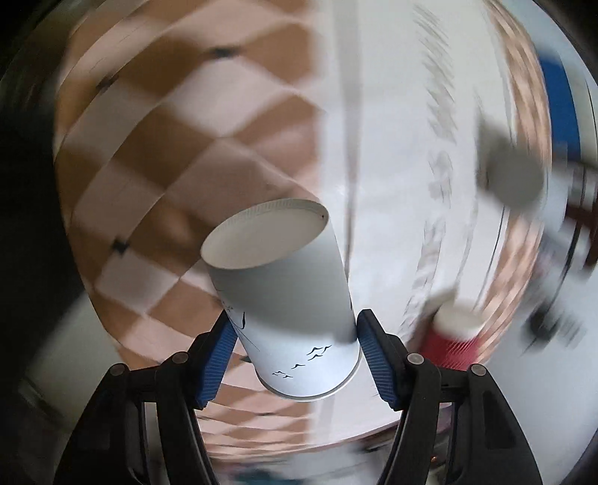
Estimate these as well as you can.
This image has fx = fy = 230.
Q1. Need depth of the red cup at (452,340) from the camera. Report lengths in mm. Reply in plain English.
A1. Relative to the camera, the red cup at (452,340) sits at a depth of 187 mm.

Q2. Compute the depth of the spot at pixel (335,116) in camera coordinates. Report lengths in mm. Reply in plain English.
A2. From where the picture was taken, the spot at pixel (335,116) is about 119 mm away.

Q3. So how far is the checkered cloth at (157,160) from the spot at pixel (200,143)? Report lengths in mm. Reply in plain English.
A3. The real-world distance between the checkered cloth at (157,160) and the spot at pixel (200,143) is approximately 28 mm.

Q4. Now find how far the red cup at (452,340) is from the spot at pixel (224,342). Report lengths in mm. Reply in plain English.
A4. The segment joining the spot at pixel (224,342) and the red cup at (452,340) has a length of 221 mm.

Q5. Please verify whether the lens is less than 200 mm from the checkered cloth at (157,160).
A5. yes

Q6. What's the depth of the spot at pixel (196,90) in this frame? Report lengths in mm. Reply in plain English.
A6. The distance between the camera and the spot at pixel (196,90) comes out to 96 mm.

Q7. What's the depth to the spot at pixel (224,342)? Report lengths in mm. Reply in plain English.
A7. The camera sees the spot at pixel (224,342) at a depth of 92 mm.

